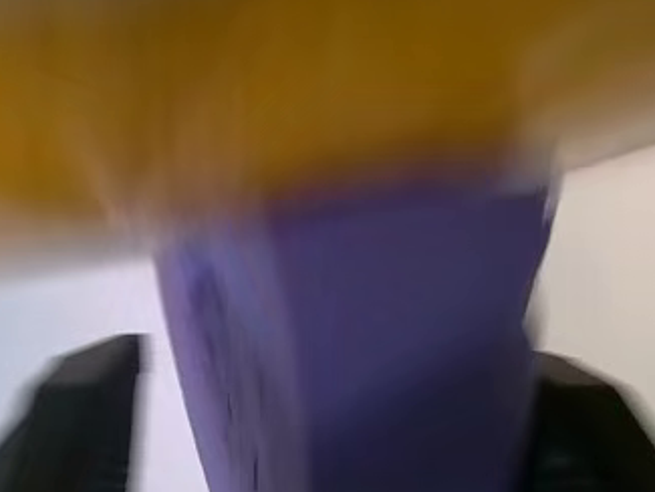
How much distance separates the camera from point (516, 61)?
Estimated at 6.4 centimetres.

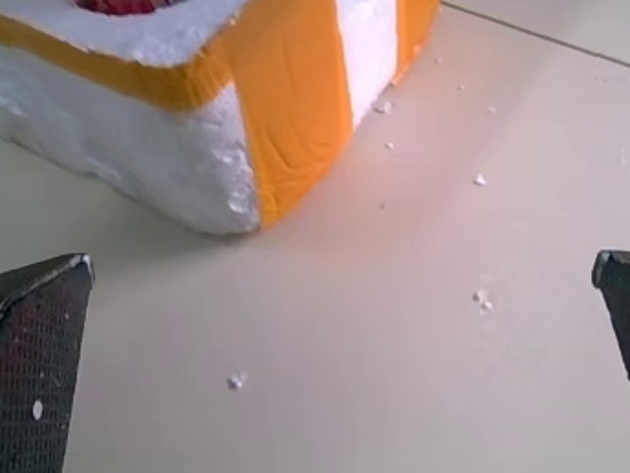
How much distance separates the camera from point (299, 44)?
Estimated at 21.2 centimetres.

